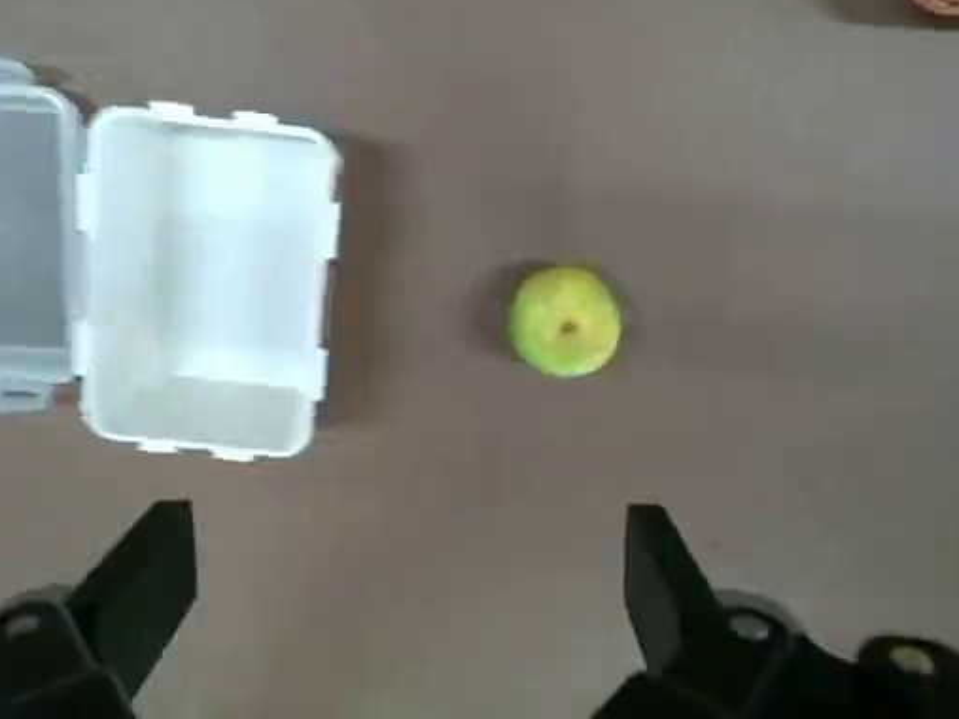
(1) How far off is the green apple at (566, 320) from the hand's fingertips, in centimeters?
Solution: Around 36.9 cm
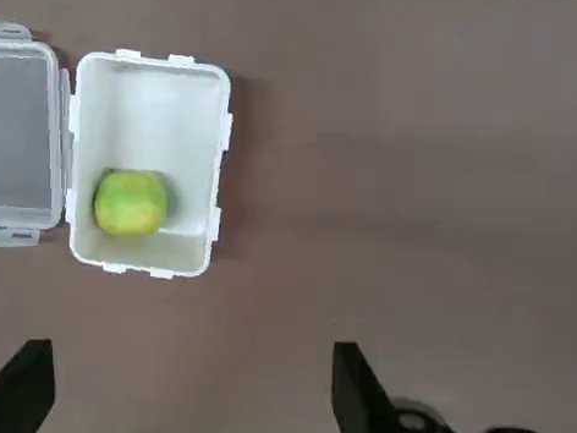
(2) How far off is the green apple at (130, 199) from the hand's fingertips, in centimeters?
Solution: Around 36.8 cm
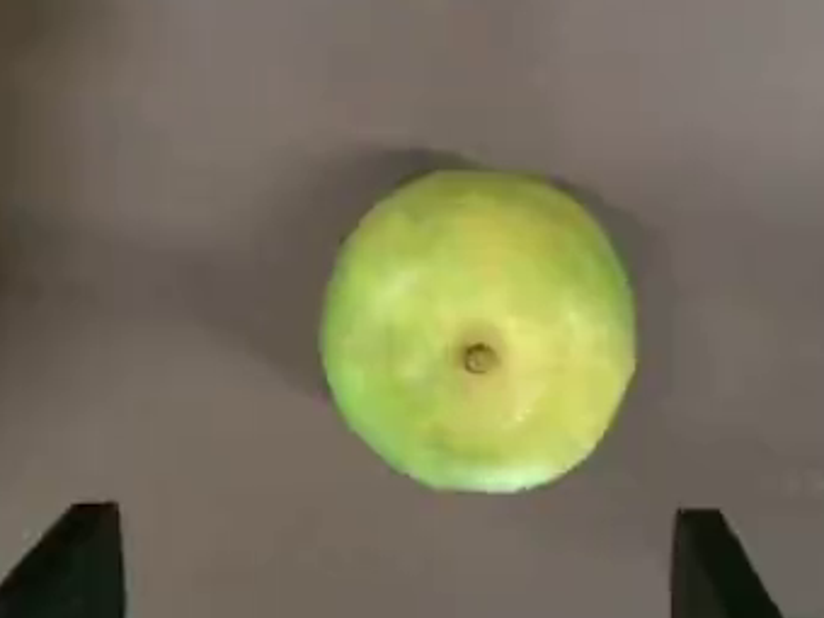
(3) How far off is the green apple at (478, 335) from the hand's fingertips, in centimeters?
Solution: Around 6.6 cm
